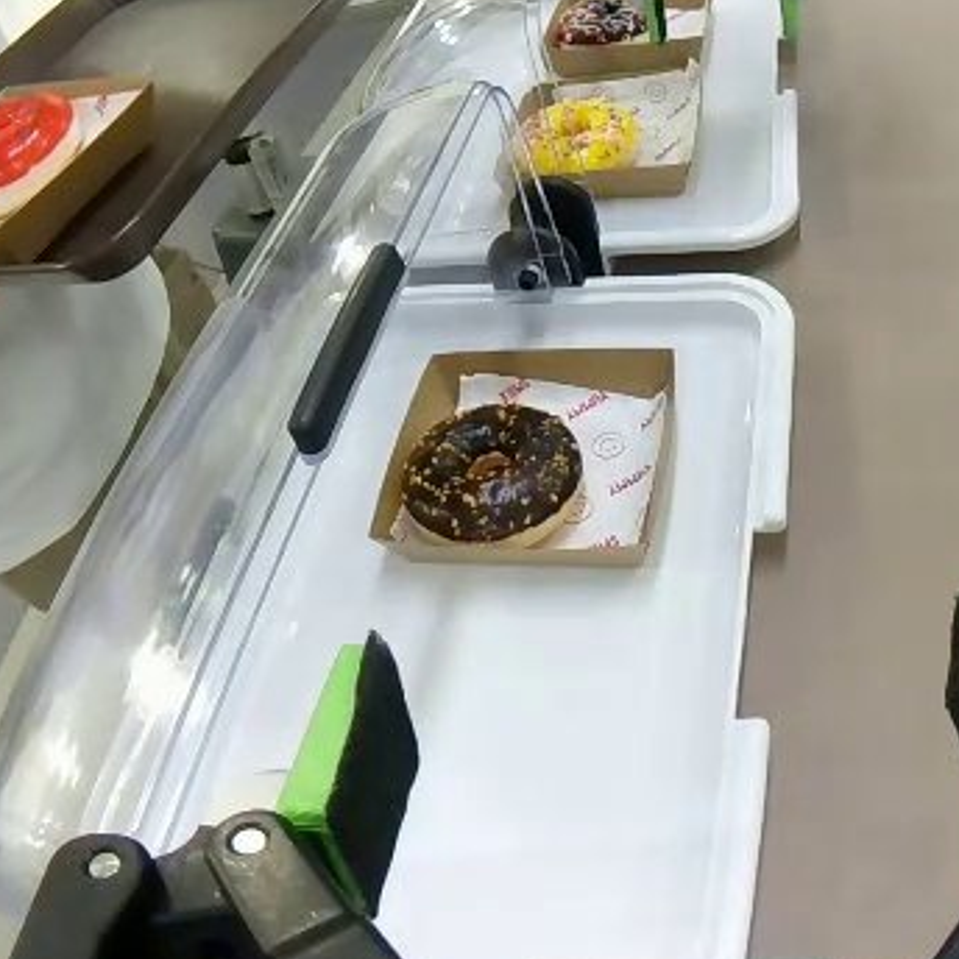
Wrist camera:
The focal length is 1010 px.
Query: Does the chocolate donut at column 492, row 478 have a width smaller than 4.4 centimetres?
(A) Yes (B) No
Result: (B)
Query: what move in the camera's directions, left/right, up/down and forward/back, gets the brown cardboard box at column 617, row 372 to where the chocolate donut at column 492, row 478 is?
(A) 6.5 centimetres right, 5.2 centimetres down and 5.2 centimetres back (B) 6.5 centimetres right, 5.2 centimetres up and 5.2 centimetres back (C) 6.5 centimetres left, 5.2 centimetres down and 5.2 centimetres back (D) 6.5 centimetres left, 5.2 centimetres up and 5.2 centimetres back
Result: (C)
